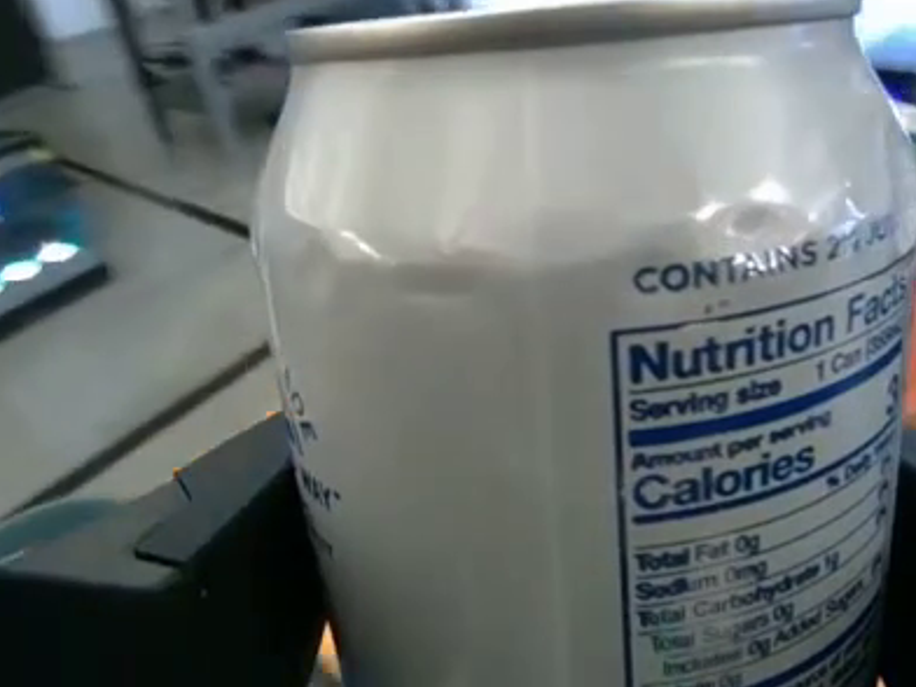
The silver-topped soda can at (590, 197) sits 2.4 inches from the gripper's fingertips.
